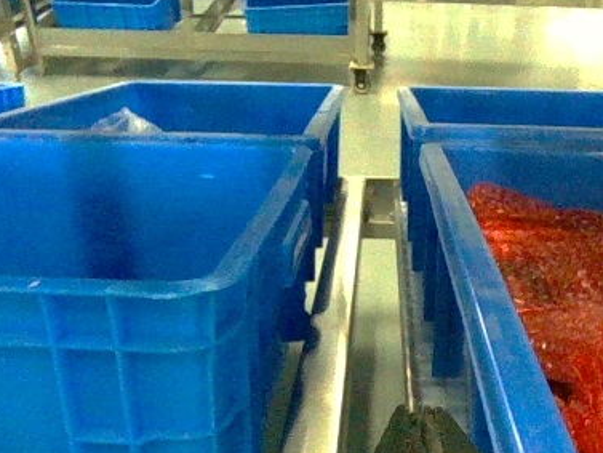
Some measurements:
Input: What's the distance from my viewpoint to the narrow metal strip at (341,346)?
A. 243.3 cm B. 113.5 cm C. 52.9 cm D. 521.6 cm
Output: C
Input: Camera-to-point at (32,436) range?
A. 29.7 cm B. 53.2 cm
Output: A
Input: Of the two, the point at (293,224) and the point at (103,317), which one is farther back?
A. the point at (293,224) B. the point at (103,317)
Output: A
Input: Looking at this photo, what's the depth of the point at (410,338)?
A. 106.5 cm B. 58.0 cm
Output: B
